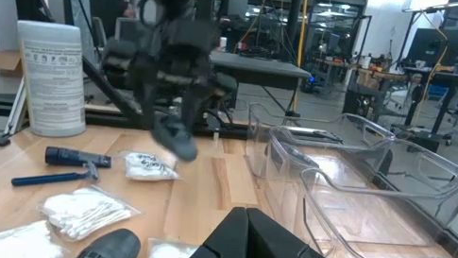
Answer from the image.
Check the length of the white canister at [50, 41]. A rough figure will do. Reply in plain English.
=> Best guess, 21 centimeters.
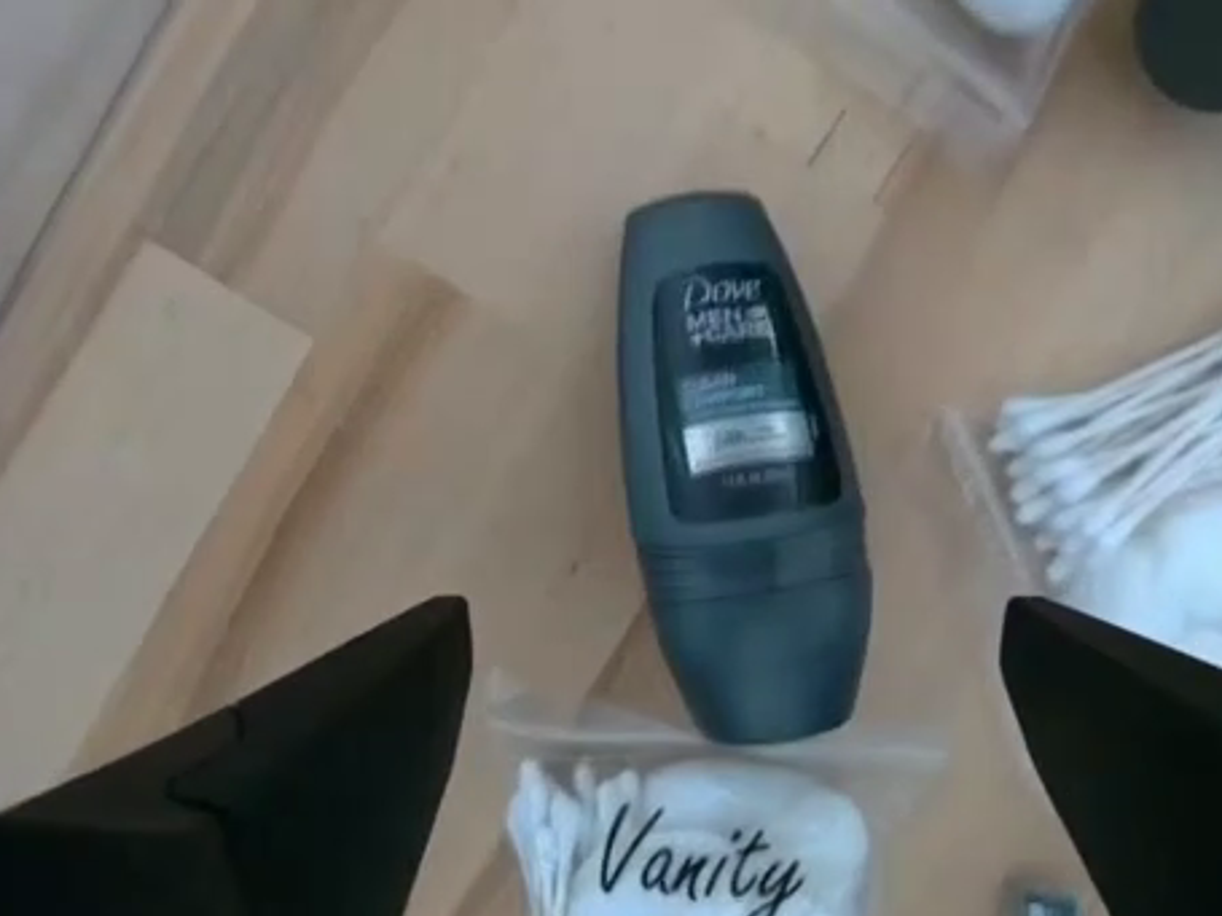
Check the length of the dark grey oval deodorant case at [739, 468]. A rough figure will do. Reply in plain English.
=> Best guess, 11 centimeters.
